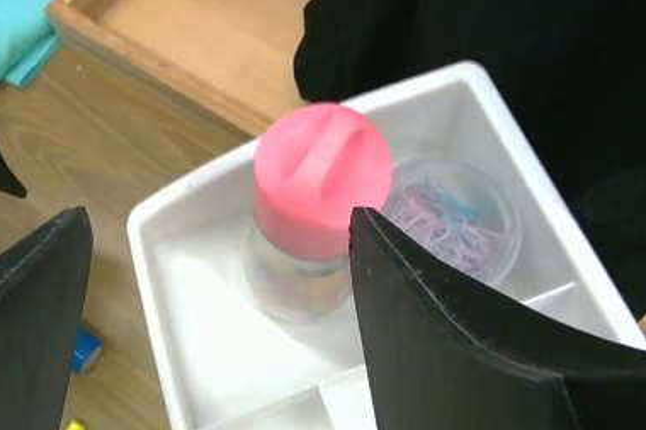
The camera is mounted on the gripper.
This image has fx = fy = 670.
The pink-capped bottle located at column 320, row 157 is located 5.3 centimetres from the end effector's fingertips.
